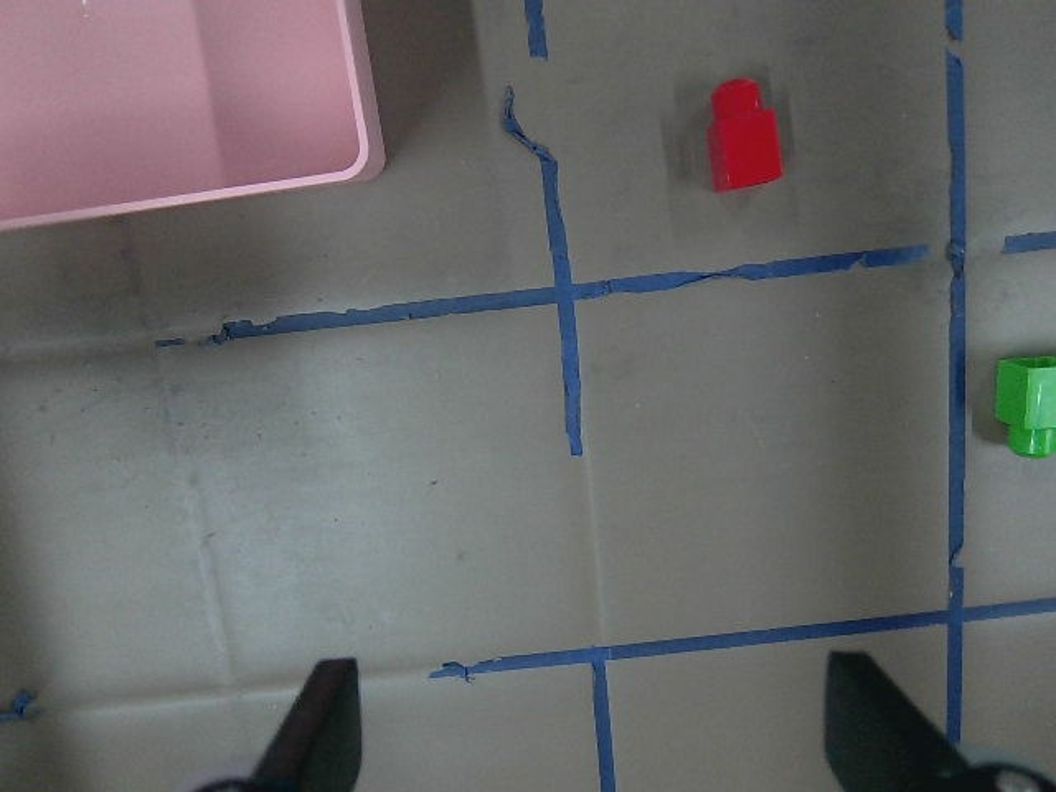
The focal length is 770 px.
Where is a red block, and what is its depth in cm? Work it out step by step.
Pixel: (743, 137)
Opposite edges: (736, 80), (750, 186)
Apparent span = √((750 - 736)² + (186 - 80)²) = 107 px
Physical span ≈ 6.0 cm
Depth = focal length · physical span / apparent span = 770 · 6.0 / 107 = 43.2 cm
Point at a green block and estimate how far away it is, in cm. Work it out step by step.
Pixel: (1027, 406)
Opposite edges: (1025, 357), (1025, 456)
Apparent span = 456 - 357 = 99 px
Physical span ≈ 6.0 cm
Depth = focal length · physical span / apparent span = 770 · 6.0 / 99 = 46.7 cm
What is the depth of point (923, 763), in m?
0.110
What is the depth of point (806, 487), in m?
0.490
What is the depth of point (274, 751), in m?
0.113
